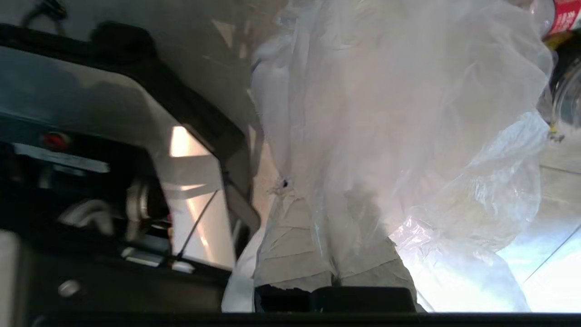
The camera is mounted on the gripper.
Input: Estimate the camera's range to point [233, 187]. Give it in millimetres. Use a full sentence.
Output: In camera coordinates, point [233, 187] has a depth of 482 millimetres.
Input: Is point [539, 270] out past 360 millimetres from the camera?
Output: Yes
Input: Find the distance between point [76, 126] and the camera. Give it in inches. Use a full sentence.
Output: Measured from the camera, point [76, 126] is 15.7 inches away.
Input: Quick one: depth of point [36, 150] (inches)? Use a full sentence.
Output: In camera coordinates, point [36, 150] has a depth of 16.8 inches.
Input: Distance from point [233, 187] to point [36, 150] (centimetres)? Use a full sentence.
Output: In the real scene, point [36, 150] and point [233, 187] are separated by 29.1 centimetres, point to point.
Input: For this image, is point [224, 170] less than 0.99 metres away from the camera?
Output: Yes
